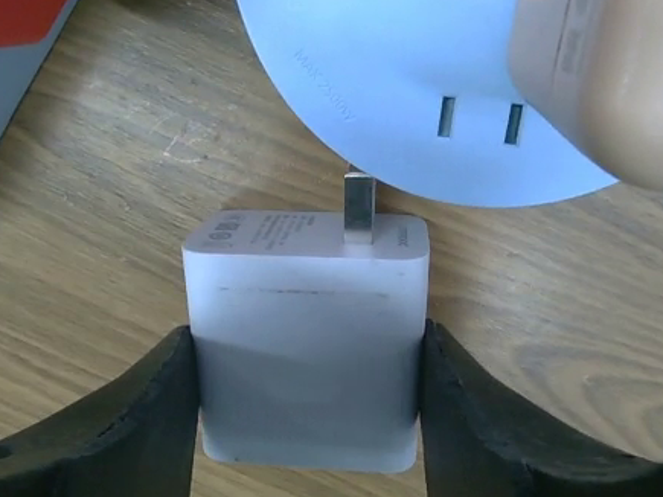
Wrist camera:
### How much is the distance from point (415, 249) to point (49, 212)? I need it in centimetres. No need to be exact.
10 centimetres

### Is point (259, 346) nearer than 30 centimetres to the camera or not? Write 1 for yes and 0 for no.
1

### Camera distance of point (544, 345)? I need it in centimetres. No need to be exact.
16 centimetres

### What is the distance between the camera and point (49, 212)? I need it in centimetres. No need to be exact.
16 centimetres

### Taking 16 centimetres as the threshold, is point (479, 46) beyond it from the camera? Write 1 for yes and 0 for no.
0

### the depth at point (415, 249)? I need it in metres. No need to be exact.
0.13 metres

